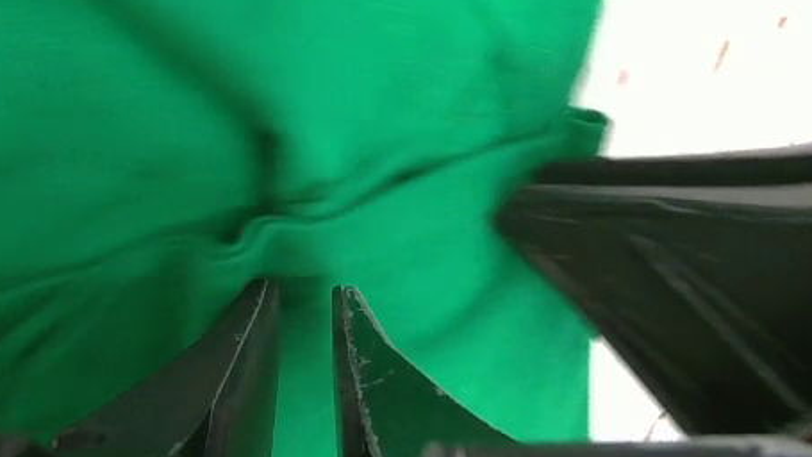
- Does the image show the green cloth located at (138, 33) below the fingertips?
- No.
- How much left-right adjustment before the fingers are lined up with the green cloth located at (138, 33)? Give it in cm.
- The horizontal offset in the image from the tool tip to the green cloth located at (138, 33) is 2.6 cm to the left.
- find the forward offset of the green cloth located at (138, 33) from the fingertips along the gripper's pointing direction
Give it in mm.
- In the gripper's forward direction, the gap from the tips to the green cloth located at (138, 33) measures 17 mm.
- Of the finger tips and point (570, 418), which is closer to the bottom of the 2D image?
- Point (570, 418) is nearer the bottom of the 2D image than the finger tips.
